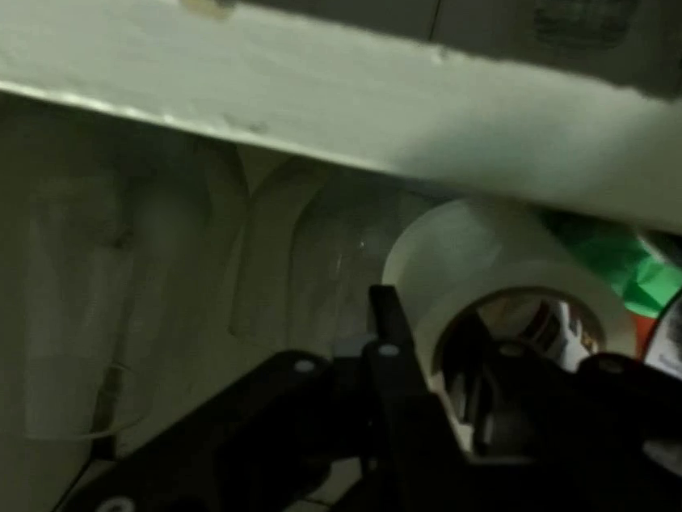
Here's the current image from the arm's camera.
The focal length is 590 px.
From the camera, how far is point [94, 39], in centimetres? I'd estimate 9.1 centimetres.
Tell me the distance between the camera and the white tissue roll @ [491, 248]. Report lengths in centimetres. 14.9 centimetres or so.
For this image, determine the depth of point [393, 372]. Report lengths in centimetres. Approximately 11.6 centimetres.
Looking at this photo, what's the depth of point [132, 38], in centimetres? 9.2 centimetres.
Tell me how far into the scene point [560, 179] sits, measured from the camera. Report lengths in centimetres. Depth: 10.1 centimetres.
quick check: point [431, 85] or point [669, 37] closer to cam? Point [431, 85] is nearer the lens.
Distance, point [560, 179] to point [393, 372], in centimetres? About 4.6 centimetres, straight-line.
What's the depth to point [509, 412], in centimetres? The camera is 10.9 centimetres from point [509, 412].
